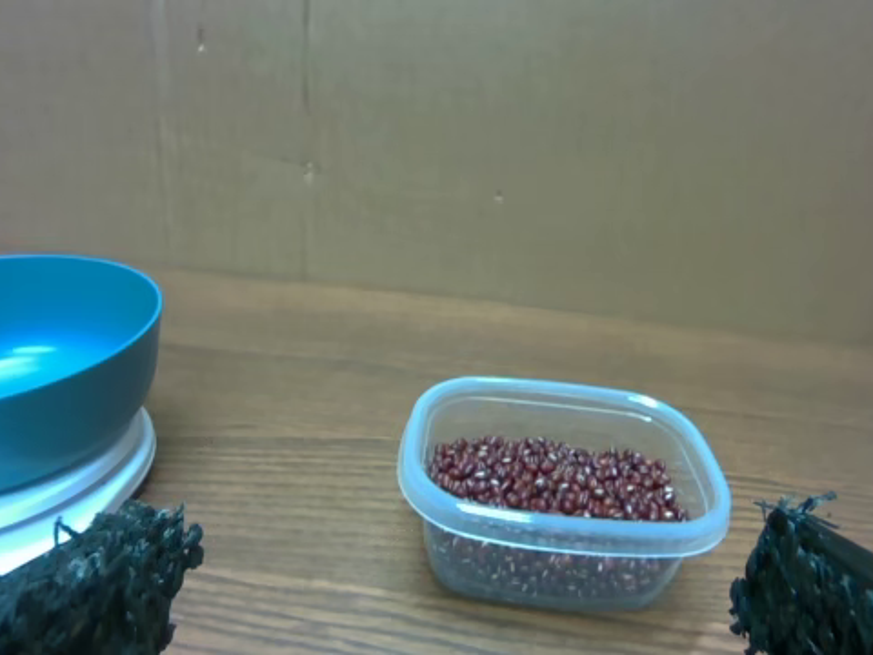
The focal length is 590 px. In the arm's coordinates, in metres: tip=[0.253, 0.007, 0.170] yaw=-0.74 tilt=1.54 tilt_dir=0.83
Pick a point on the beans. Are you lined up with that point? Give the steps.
Beans: at (551, 477)
Where the gripper would land if lowered vertically: below the picture
Offset right in the picture ≈ 0.055 m
Offset up in the picture ≈ 0.171 m
Picture right, in the arm's axes = (cos(yaw), sin(yaw)) = (cos(-0.74), sin(-0.74)) = (0.738, -0.674)
Picture up, in the arm's axes = (-sin(yaw), cos(yaw)) = (0.674, 0.738)
Move = offset right * picture right + offset up * picture up = 0.055 * (0.738, -0.674) + 0.171 * (0.674, 0.738) = (0.156, 0.089) m
New position = tip + move = (0.253, 0.007) + (0.156, 0.089) = (0.409, 0.096) m
Distance to move = sqrt(0.156^2 + 0.089^2) = 0.180 m
Lined up (within 0.02 m)? 0.180 >= 0.02, so no
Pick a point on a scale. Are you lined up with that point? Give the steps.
Scale: at (60, 492)
Where the gripper would land if lowered vertically: below the picture
Offset right in the picture ≈ -0.187 m
Offset up in the picture ≈ 0.148 m
Picture right, in the arm's axes = (cos(yaw), sin(yaw)) = (cos(-0.74), sin(-0.74)) = (0.738, -0.674)
Picture up, in the arm's axes = (-sin(yaw), cos(yaw)) = (0.674, 0.738)
Move = offset right * picture right + offset up * picture up = -0.187 * (0.738, -0.674) + 0.148 * (0.674, 0.738) = (-0.038, 0.235) m
New position = tip + move = (0.253, 0.007) + (-0.038, 0.235) = (0.215, 0.242) m
Distance to move = sqrt((-0.038)^2 + 0.235^2) = 0.238 m
Lined up (within 0.02 m)? 0.238 >= 0.02, so no
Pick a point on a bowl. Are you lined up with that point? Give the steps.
Bowl: at (6, 372)
Where the gripper would land if lowered vertically: below the picture
Offset right in the picture ≈ -0.268 m
Offset up in the picture ≈ 0.231 m
Picture right, in the arm's axes = (cos(yaw), sin(yaw)) = (cos(-0.74), sin(-0.74)) = (0.738, -0.674)
Picture up, in the arm's axes = (-sin(yaw), cos(yaw)) = (0.674, 0.738)
Move = offset right * picture right + offset up * picture up = -0.268 * (0.738, -0.674) + 0.231 * (0.674, 0.738) = (-0.042, 0.351) m
New position = tip + move = (0.253, 0.007) + (-0.042, 0.351) = (0.211, 0.358) m
Distance to move = sqrt((-0.042)^2 + 0.351^2) = 0.354 m
Lined up (within 0.02 m)? 0.354 >= 0.02, so no
